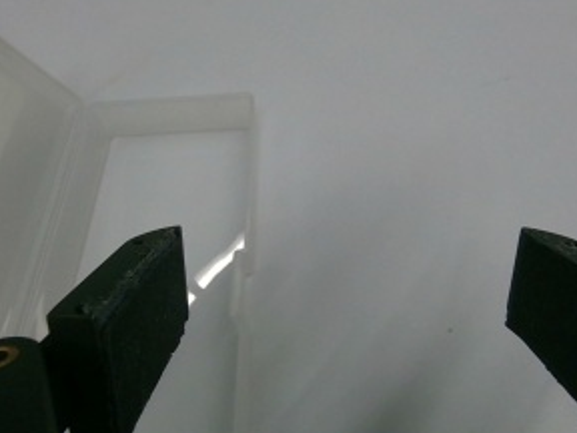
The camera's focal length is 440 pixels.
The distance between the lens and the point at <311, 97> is 21.1 centimeters.
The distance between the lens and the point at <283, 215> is 17.9 centimeters.
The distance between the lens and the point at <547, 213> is 16.6 centimeters.
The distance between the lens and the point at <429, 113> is 19.8 centimeters.
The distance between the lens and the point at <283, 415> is 14.1 centimeters.
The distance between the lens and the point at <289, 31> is 23.8 centimeters.
